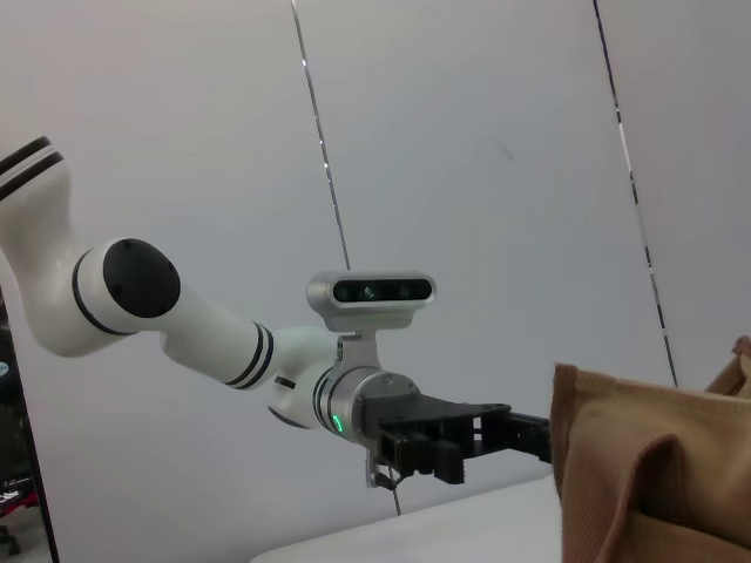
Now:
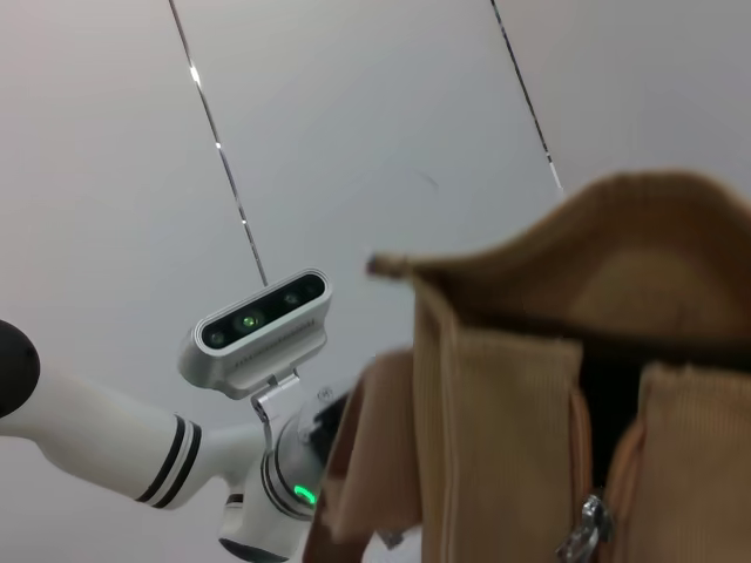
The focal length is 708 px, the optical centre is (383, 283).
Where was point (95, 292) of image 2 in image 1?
[191, 222]
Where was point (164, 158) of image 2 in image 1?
[263, 105]
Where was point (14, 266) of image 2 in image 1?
[123, 191]
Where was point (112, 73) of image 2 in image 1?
[223, 18]
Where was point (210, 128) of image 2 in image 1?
[307, 80]
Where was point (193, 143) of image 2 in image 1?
[290, 93]
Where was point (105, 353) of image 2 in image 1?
[195, 278]
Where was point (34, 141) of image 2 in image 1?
[149, 77]
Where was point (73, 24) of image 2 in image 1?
out of view
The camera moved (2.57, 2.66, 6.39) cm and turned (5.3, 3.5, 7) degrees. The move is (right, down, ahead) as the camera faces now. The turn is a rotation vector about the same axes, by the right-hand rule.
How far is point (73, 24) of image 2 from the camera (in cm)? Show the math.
In image 1: out of view, so can't triangulate
Depth: about 77.6 cm
